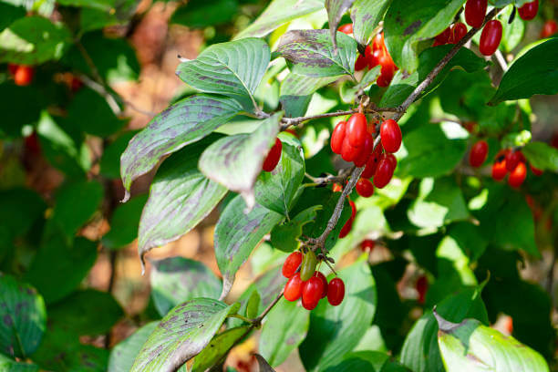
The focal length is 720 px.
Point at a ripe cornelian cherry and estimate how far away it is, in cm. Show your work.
Location: (490, 37)
Edges: (485, 55), (495, 19)
Apparent size = √((495 − 485)² + (55 − 19)²) = 37 px
Physical size ≈ 1.6 cm
Distance = focal length × physical size / apparent size = 720 × 1.6 / 37 = 31.1 cm
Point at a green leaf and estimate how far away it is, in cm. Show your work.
Location: (178, 199)
Edges: (142, 255), (214, 137)
Apparent size = √((214 − 142)² + (255 − 137)²) = 138 px
Physical size ≈ 5.7 cm
Distance = focal length × physical size / apparent size = 720 × 5.7 / 138 = 29.7 cm
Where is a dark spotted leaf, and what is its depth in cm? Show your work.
Location: (174, 132)
Edges: (120, 169), (230, 98)
Apparent size = √((230 − 120)² + (169 − 98)²) = 131 px
Physical size ≈ 5.2 cm
Distance = focal length × physical size / apparent size = 720 × 5.2 / 131 = 28.6 cm
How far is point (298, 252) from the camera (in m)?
0.32
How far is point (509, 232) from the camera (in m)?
0.45
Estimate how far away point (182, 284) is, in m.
0.45
